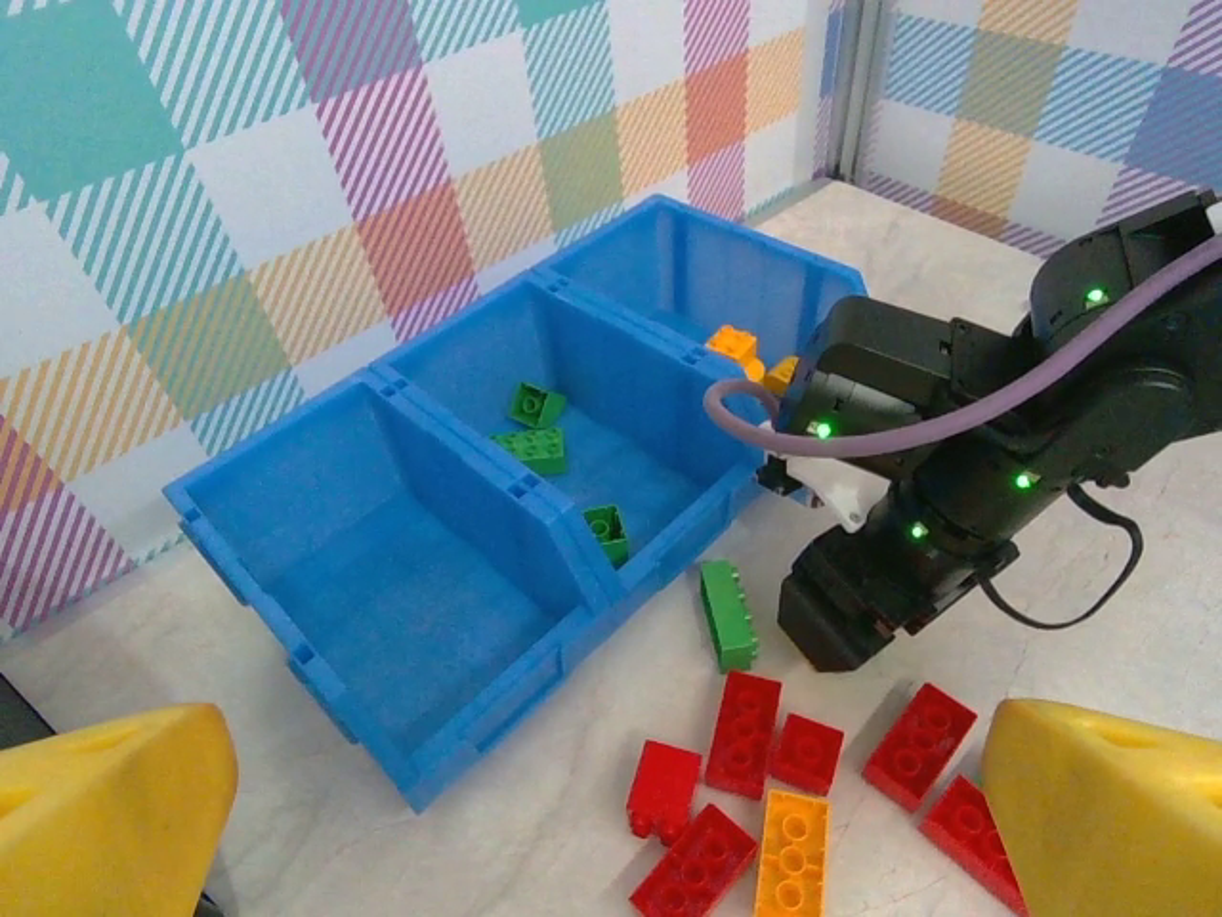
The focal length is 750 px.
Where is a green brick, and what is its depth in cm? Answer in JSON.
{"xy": [537, 409], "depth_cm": 62.0}
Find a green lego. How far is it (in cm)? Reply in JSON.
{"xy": [722, 597], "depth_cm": 46.7}
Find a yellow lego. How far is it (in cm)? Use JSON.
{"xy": [791, 887], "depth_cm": 36.5}
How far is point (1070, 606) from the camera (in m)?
0.47
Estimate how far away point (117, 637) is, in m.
0.53
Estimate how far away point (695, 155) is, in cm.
76.7
